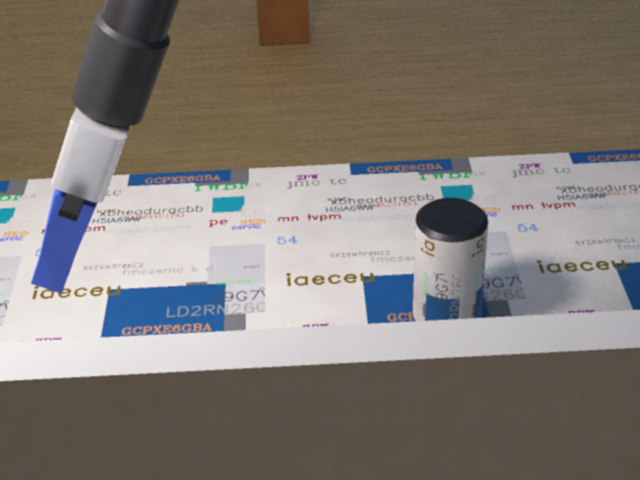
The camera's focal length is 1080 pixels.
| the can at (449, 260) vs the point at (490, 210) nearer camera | can at (449, 260) |
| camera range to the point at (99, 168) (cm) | 70.0 |
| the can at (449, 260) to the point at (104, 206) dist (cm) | 44.3 |
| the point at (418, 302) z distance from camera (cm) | 102.5 |
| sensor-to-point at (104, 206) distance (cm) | 122.1 |
